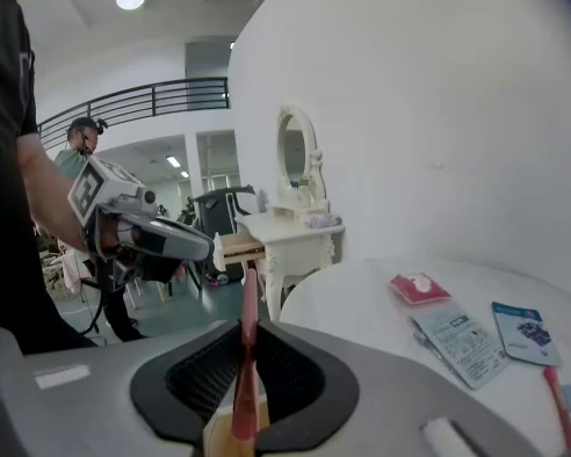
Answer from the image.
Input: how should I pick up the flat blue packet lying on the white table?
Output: Pinch it gently by one edge so you don't crush or tear it.
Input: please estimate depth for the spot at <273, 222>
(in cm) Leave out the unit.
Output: 118.9
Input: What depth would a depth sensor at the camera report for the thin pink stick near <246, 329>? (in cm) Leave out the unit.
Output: 10.0
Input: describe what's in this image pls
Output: A gripper holds a thin reddish stick beside a round white table with some packets on it, with a white dressing table and people in the room behind.
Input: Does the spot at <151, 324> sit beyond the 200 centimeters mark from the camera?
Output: no
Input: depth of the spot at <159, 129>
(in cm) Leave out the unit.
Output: 256.8
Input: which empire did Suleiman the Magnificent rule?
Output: the Ottoman Empire
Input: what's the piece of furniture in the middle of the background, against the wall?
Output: a white vanity table with an oval mirror
